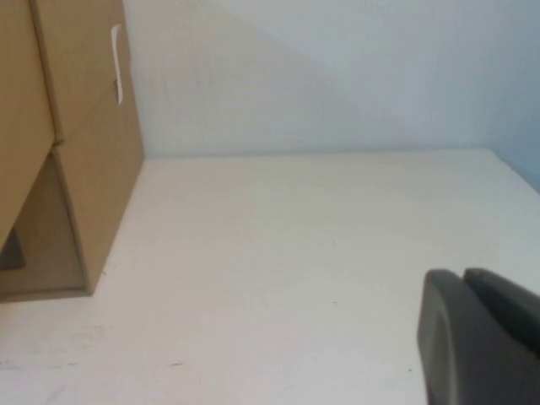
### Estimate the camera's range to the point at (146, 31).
Around 668 mm.

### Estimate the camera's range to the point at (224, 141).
Around 753 mm.

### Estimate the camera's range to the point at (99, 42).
Around 521 mm.

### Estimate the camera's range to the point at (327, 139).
Around 755 mm.

